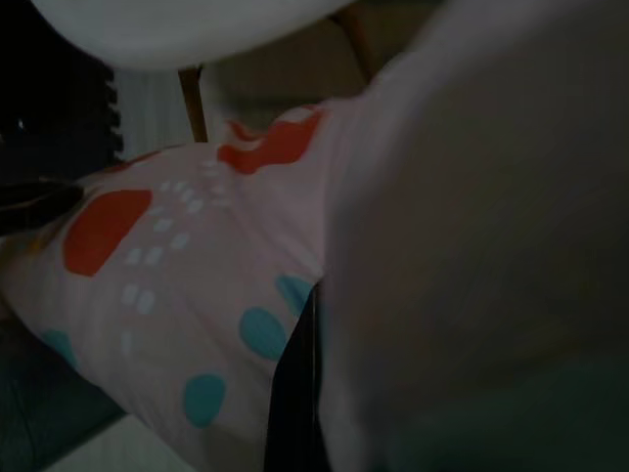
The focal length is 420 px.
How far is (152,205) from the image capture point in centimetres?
14.9

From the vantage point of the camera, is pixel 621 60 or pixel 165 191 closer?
pixel 621 60

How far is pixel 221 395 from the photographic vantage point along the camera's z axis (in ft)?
0.313

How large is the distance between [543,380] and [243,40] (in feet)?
1.398

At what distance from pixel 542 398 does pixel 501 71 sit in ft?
0.306

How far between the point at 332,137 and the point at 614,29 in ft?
0.288

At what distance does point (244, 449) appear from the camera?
9.0 cm

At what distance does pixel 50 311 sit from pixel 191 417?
3.17 inches

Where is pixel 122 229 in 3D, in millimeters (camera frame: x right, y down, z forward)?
(-68, -2, 148)

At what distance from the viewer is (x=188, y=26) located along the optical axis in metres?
0.371

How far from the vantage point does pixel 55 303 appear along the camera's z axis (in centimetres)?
14.5

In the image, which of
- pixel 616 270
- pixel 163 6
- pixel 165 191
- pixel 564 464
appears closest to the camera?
pixel 564 464

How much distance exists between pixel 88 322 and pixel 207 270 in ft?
0.152

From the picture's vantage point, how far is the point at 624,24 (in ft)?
0.391

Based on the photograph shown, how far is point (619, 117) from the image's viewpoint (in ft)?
0.342

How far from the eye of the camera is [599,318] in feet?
0.259

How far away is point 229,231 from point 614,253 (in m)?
0.093

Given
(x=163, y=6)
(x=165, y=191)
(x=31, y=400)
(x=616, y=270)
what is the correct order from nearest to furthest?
(x=616, y=270) → (x=165, y=191) → (x=31, y=400) → (x=163, y=6)

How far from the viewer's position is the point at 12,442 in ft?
0.687

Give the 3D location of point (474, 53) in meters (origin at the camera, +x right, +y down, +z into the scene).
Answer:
(0.049, -0.056, 0.127)

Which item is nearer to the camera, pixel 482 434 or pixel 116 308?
pixel 482 434

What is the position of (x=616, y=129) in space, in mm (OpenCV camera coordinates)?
(75, -27, 103)

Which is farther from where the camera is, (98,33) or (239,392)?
(98,33)
